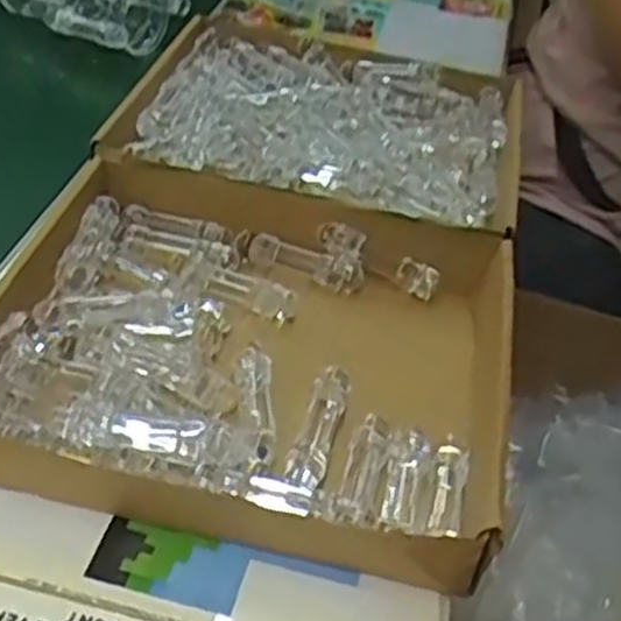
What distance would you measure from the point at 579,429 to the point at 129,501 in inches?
18.92

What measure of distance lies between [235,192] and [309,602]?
12.28 inches

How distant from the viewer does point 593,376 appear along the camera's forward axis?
858 mm

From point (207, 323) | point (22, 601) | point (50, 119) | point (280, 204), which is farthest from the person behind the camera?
point (50, 119)

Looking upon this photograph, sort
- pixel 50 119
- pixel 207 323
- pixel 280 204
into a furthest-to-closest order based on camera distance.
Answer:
pixel 50 119 → pixel 280 204 → pixel 207 323

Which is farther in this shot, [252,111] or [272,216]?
[252,111]

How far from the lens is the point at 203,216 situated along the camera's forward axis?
0.681m

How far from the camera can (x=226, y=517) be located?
46.0 cm

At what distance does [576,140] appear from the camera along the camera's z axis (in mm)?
990

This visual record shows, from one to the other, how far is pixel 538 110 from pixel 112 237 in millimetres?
596

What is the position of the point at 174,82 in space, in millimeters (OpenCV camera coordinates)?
(-121, -202, 801)

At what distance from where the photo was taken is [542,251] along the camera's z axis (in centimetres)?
98.5

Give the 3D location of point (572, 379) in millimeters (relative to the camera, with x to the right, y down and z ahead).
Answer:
(248, 65, 871)

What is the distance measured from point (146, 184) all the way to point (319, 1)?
52.8 cm

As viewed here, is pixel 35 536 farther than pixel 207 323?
No

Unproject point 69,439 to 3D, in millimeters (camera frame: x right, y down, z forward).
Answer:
(-124, 67, 465)

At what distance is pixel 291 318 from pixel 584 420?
326 mm

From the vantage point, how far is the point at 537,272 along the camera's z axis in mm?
1004

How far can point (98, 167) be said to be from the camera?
0.661 m

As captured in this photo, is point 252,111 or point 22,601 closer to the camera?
point 22,601

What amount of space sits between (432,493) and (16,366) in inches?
9.87

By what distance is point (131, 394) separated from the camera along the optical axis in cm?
49.5

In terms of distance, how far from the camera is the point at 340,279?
0.672 meters
